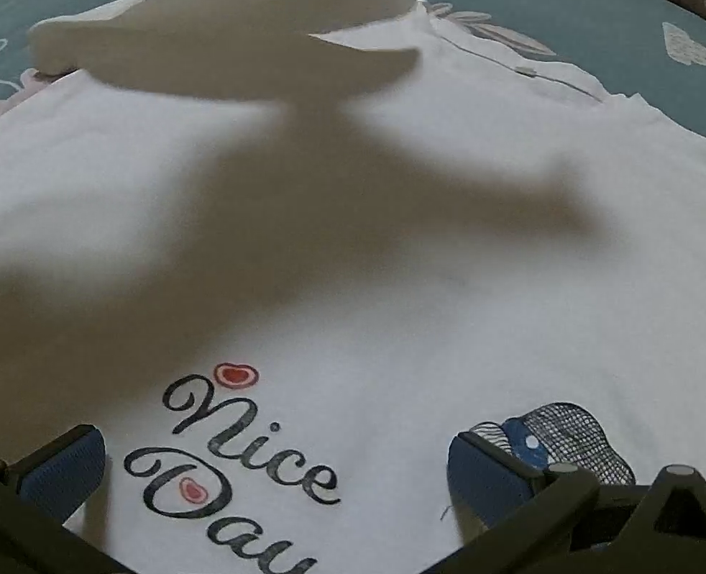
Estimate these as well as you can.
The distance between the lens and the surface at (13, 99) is 261mm.
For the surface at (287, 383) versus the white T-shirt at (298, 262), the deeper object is the white T-shirt at (298, 262).
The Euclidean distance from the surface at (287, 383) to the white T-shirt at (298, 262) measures 49mm.
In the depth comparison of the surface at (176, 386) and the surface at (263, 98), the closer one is the surface at (176, 386).
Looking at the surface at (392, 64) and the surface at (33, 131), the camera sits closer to the surface at (33, 131).
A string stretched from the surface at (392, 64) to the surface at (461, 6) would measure 152mm.
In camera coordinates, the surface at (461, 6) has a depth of 389mm.
